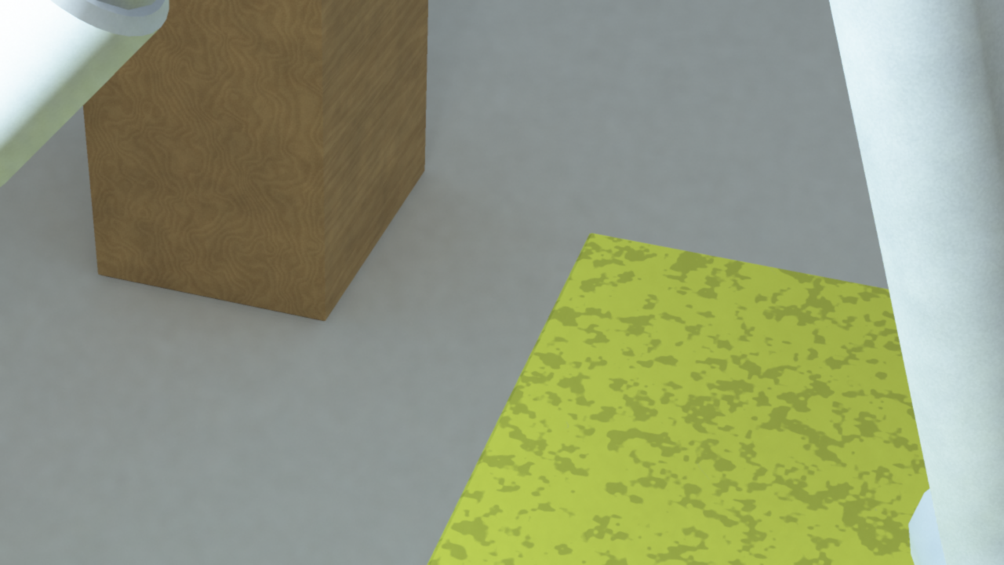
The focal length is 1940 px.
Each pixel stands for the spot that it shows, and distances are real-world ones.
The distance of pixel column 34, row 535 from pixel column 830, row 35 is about 1.69 metres.
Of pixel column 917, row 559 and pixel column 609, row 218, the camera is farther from pixel column 609, row 218.
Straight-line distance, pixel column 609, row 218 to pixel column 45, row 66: 2.34 metres.
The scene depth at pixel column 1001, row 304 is 0.49 metres.
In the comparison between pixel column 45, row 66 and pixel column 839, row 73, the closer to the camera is pixel column 45, row 66.
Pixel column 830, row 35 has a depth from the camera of 3.26 metres.
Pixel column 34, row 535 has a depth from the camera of 2.14 metres.
